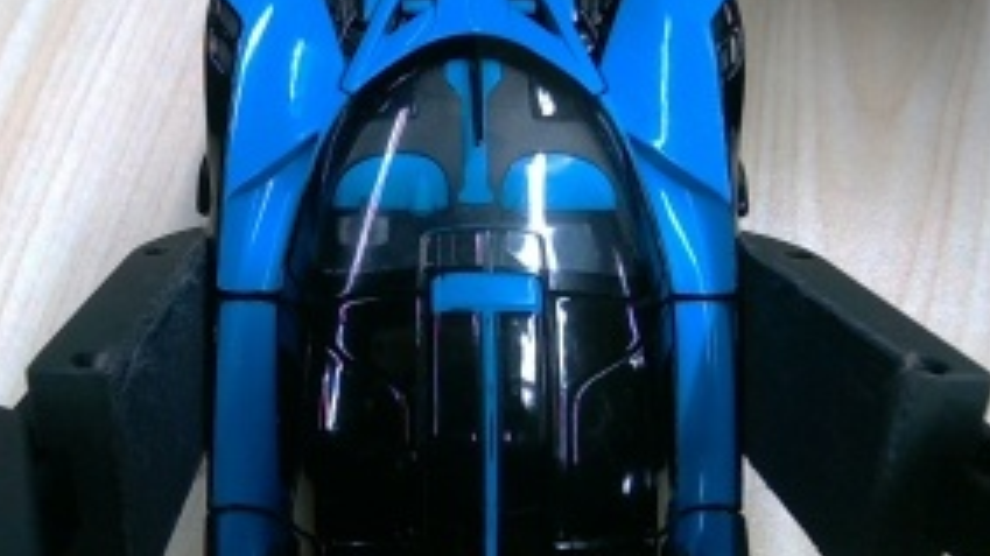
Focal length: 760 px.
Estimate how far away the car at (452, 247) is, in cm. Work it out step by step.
Physical size: about 5.6 cm
Edge pixels: (215, 250), (733, 245)
Size in the image = sqrt((733 - 215)^2 + (250 - 245)^2) = 518 px
Depth = focal length * physical size / size in the image = 760 * 5.6 / 518 = 8.2 cm
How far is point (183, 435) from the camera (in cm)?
7.8
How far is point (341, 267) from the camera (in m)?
0.077
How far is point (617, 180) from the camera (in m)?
0.080
